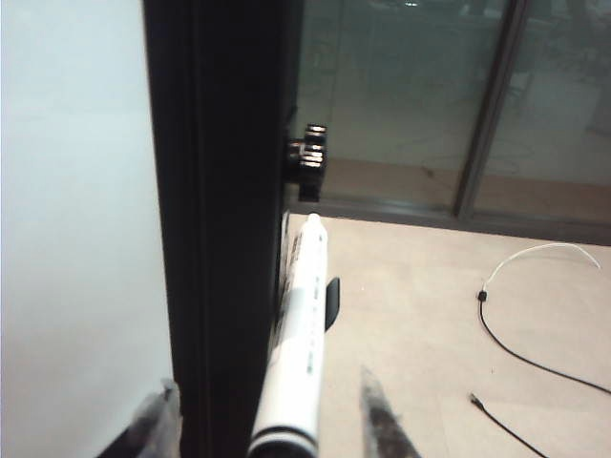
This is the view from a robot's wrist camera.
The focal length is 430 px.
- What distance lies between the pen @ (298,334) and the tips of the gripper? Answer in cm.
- ~2.8 cm
